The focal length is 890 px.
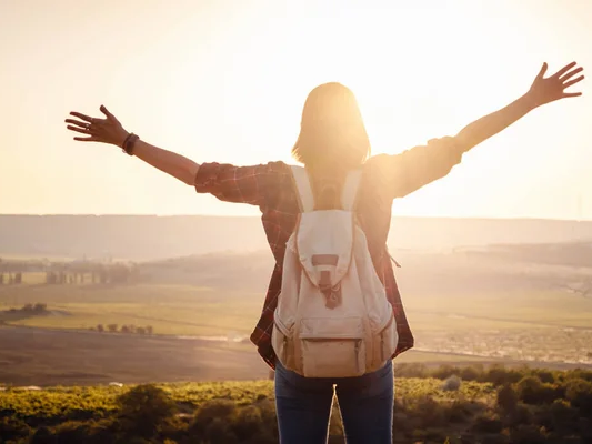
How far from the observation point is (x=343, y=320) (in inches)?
126

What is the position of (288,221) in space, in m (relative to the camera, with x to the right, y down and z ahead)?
(-0.03, 0.00, 3.50)

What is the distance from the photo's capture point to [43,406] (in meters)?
15.8

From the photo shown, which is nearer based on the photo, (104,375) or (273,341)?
(273,341)

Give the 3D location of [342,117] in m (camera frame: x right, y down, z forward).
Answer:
(0.18, -0.42, 3.51)

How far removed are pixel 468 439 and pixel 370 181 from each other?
481 inches

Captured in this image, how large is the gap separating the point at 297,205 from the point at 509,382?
639 inches

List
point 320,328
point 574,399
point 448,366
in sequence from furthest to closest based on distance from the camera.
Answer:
1. point 448,366
2. point 574,399
3. point 320,328

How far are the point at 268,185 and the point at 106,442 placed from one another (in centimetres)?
1191

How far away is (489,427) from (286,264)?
1283 centimetres

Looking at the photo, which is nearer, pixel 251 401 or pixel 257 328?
pixel 257 328

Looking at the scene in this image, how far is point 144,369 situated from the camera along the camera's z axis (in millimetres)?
71492

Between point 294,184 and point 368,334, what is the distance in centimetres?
67

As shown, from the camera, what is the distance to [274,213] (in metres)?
3.54

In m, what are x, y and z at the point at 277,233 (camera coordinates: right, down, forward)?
(-0.08, 0.05, 3.54)

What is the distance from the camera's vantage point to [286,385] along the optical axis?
3.45 metres

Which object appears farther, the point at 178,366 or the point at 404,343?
the point at 178,366

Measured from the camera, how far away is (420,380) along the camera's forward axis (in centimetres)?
2200

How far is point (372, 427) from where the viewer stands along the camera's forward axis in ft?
11.2

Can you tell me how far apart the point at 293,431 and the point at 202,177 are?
1.09m

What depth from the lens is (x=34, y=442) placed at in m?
14.1

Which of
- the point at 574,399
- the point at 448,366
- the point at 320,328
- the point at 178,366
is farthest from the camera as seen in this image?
the point at 178,366

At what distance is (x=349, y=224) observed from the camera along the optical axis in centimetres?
328
